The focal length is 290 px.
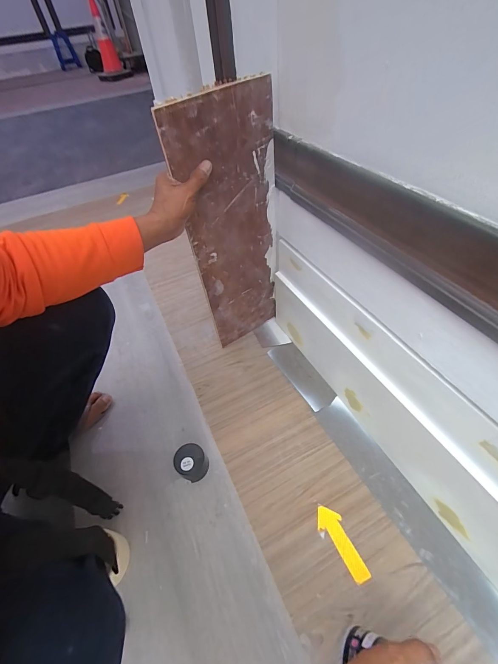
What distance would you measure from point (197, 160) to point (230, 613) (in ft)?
2.39

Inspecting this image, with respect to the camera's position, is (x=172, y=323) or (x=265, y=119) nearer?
(x=265, y=119)

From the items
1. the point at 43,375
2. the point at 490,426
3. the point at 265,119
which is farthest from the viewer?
the point at 265,119

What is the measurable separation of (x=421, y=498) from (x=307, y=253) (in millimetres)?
513

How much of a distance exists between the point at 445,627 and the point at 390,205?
2.037 feet

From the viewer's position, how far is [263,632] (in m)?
0.46

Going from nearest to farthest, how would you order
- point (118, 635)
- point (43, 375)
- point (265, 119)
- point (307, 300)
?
1. point (118, 635)
2. point (43, 375)
3. point (265, 119)
4. point (307, 300)

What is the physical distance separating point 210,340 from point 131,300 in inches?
13.34

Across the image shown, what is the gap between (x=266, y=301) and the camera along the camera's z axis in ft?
2.64

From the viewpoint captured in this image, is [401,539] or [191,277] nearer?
[401,539]

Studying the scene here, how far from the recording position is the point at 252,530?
545 mm

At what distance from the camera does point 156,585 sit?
0.50m

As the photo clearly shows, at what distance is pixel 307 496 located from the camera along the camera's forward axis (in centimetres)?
57.3

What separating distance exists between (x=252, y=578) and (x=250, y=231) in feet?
2.10

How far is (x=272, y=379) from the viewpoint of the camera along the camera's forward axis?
745 millimetres

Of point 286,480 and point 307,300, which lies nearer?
point 286,480

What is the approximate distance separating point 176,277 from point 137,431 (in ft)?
1.81

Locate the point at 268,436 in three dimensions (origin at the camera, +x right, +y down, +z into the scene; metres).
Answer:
(0.044, 0.235, 0.659)

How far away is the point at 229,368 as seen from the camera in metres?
0.79

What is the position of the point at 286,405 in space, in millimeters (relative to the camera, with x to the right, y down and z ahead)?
(90, 176, 700)

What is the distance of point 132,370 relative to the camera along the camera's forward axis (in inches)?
31.26

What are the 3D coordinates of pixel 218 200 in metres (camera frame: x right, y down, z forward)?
(-0.056, -0.237, 0.530)

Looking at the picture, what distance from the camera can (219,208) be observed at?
541 mm
